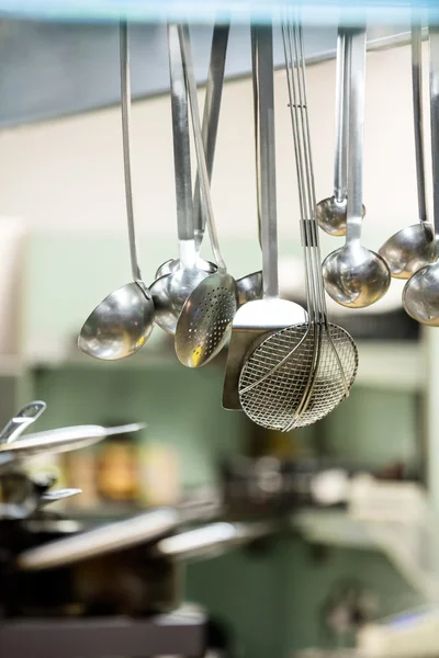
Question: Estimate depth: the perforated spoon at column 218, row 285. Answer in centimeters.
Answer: 152 centimeters.

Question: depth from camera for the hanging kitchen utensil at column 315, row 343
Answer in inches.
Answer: 58 inches.

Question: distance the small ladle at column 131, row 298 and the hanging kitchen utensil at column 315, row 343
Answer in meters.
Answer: 0.23 meters.

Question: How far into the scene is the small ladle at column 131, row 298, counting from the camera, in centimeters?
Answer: 159 centimeters.

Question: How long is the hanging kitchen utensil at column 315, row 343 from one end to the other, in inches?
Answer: 16 inches.

